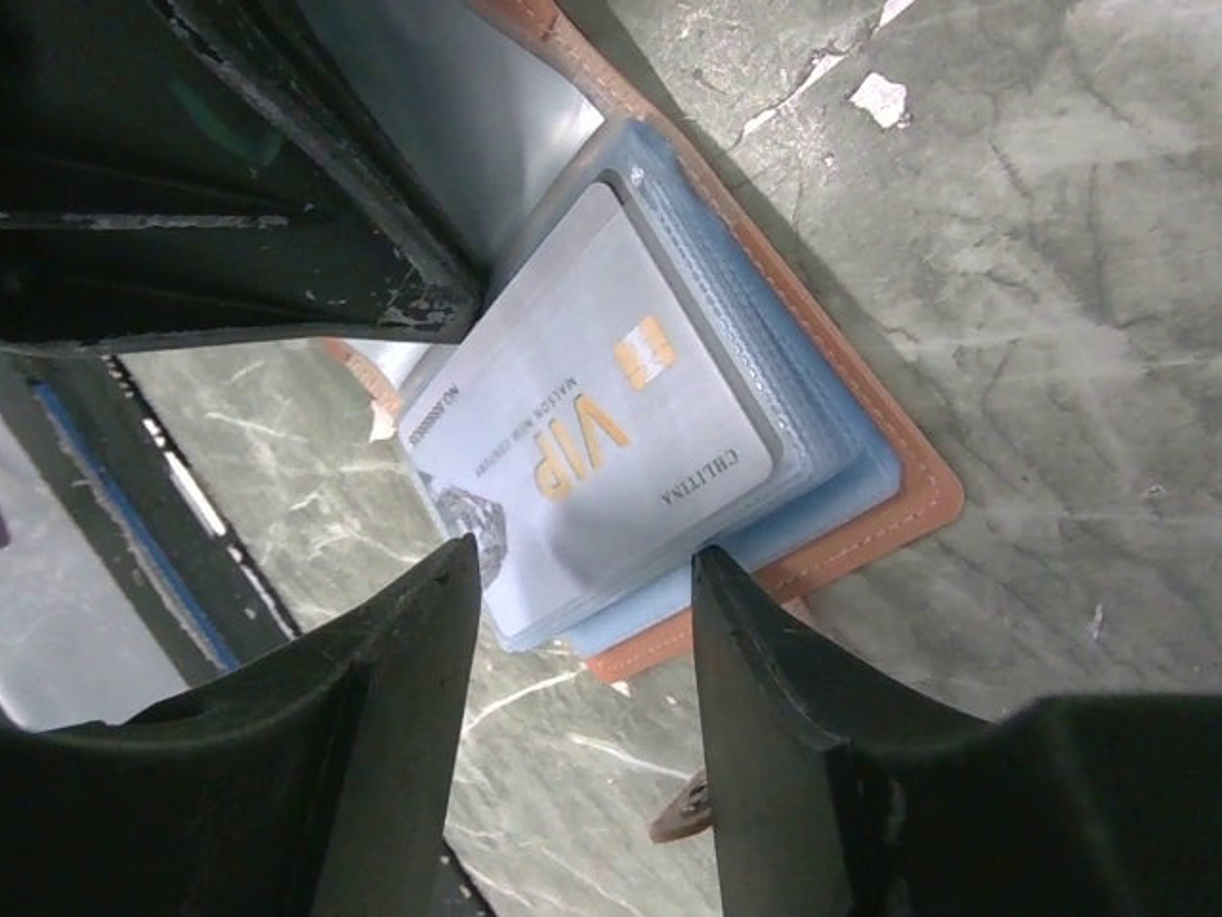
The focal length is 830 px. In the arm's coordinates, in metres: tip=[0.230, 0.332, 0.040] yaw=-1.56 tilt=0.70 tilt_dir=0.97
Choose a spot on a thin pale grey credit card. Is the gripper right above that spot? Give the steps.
Thin pale grey credit card: at (577, 428)
Going straight down, the gripper lands at: (603, 540)
Gap right in the image ≈ -0.007 m
Gap up in the image ≈ 0.021 m
Image right, in the arm's axes = (cos(yaw), sin(yaw)) = (cos(-1.56), sin(-1.56)) = (0.011, -1.000)
Image up, in the arm's axes = (-sin(yaw), cos(yaw)) = (1.000, 0.011)
Move = gap right · image right + gap up · image up = -0.007 · (0.011, -1.000) + 0.021 · (1.000, 0.011) = (0.021, 0.007) m
New position = tip + move = (0.230, 0.332) + (0.021, 0.007) = (0.251, 0.339) m
Length of the move = √(0.021² + 0.007²) = 0.022 m
Lined up (within 0.02 m)? 0.022 ≥ 0.02, so no
